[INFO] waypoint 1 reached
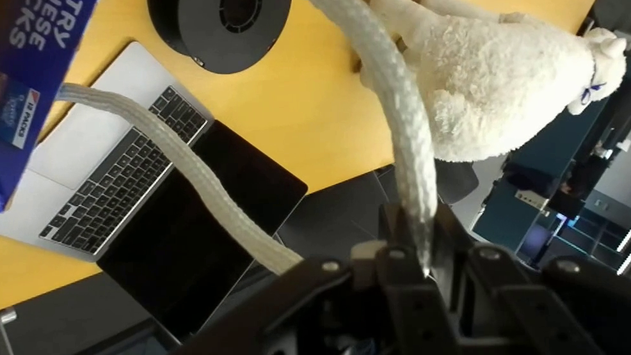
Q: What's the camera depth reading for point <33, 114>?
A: Its depth is about 35.1 cm.
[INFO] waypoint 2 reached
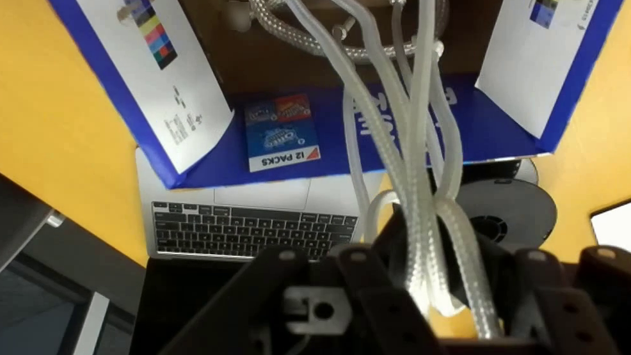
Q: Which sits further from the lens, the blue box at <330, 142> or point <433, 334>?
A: The blue box at <330, 142> is more distant.
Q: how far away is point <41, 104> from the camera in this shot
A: 51.3 cm.
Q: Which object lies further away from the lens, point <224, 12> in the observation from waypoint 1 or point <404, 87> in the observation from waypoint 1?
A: Farther: point <224, 12> in the observation from waypoint 1
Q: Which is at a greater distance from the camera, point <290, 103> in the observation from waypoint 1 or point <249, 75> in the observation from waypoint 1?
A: Point <290, 103> in the observation from waypoint 1, by depth.
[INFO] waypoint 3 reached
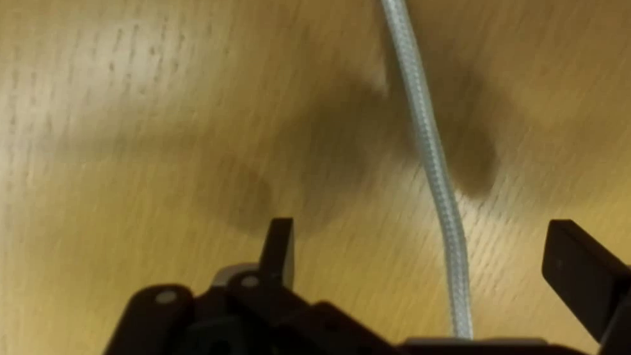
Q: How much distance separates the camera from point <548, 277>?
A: About 15.5 cm from the camera.
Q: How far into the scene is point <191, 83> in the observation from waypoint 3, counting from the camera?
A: 14.9 cm or so.
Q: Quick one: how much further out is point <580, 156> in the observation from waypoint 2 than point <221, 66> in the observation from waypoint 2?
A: By about 11.9 cm.
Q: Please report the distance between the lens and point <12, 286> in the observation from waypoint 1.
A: Its depth is about 67.3 cm.
